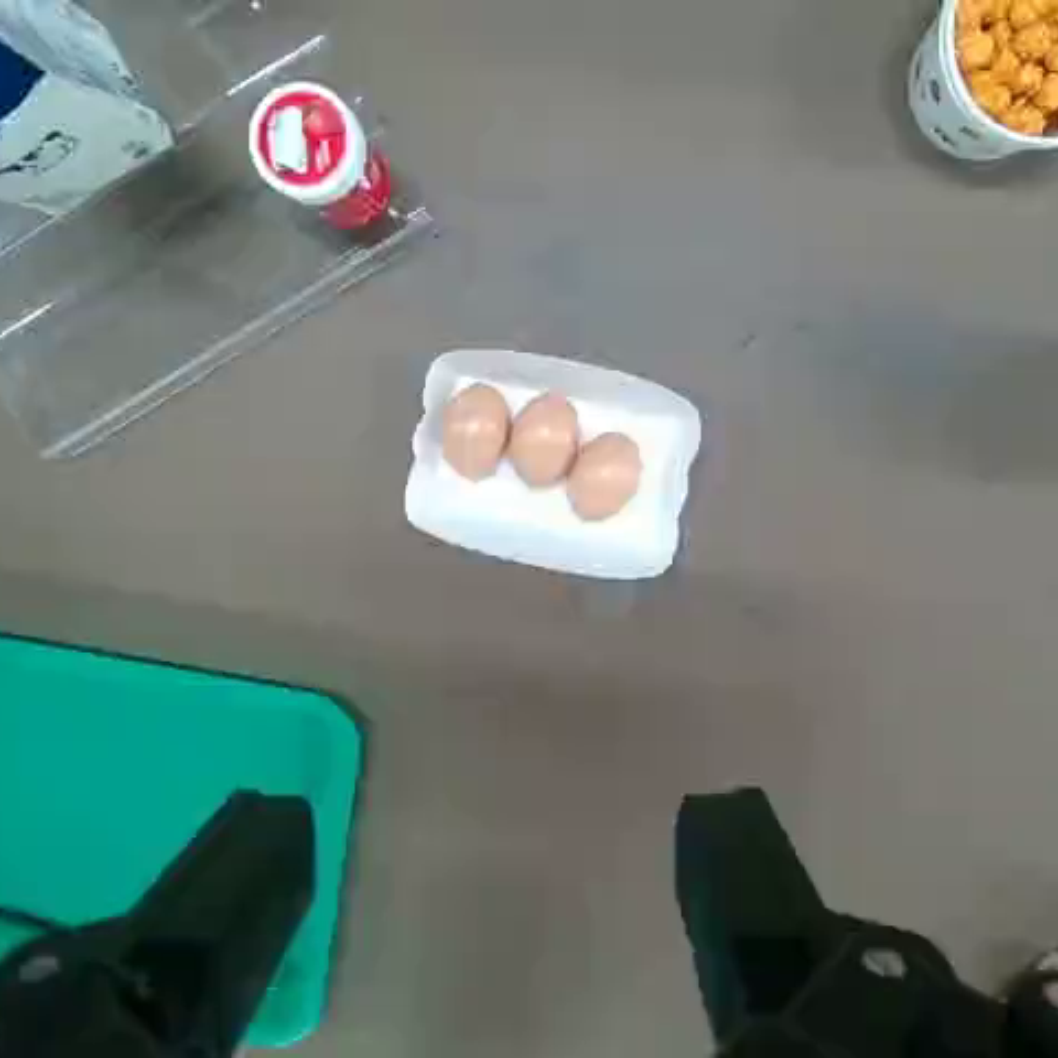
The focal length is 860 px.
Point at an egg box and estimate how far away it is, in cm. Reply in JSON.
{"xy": [508, 519], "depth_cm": 54.1}
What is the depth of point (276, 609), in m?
0.57
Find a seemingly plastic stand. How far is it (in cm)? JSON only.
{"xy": [47, 298], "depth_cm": 53.5}
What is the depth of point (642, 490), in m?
0.55
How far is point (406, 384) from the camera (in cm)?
54.3
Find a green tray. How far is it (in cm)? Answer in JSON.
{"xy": [31, 776], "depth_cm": 58.8}
